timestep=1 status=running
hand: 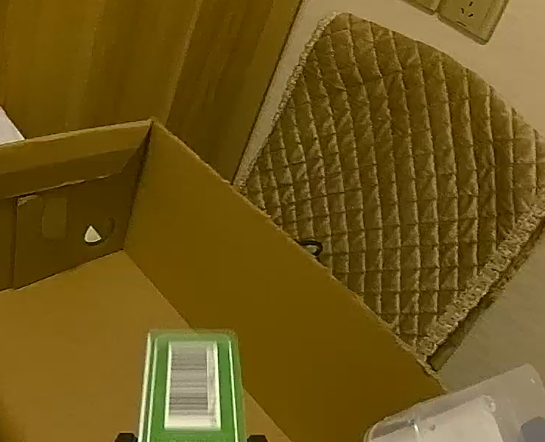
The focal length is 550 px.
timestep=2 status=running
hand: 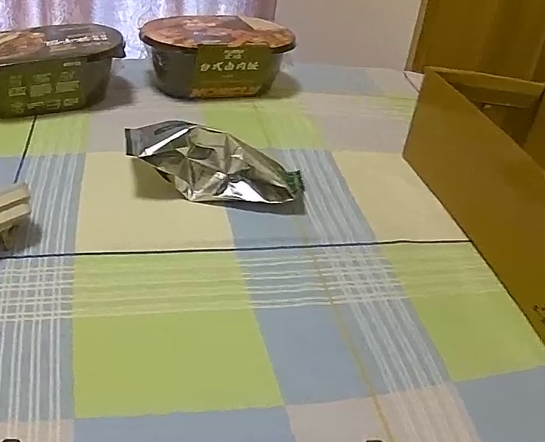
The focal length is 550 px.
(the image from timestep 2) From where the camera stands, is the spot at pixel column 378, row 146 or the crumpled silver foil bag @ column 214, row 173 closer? the crumpled silver foil bag @ column 214, row 173
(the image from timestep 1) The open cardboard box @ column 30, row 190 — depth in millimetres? 340 mm
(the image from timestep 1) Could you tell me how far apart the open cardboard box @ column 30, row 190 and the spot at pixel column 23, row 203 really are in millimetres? 10 mm
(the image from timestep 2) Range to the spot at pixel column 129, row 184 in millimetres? 553 mm
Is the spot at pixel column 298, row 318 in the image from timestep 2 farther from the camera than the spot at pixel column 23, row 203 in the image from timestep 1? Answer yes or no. yes
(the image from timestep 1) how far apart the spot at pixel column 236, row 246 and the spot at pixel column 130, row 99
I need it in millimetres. 454 mm
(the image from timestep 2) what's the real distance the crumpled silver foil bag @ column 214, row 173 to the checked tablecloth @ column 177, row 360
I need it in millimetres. 211 mm
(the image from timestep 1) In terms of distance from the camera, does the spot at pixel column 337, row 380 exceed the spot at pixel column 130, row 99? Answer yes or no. no
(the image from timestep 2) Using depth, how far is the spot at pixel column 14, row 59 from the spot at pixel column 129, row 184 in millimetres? 219 mm
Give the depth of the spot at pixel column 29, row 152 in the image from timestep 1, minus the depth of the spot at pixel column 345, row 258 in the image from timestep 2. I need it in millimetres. -193 mm
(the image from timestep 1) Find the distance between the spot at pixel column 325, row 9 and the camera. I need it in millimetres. 824 mm
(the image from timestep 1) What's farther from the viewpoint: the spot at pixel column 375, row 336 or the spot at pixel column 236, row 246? the spot at pixel column 236, row 246
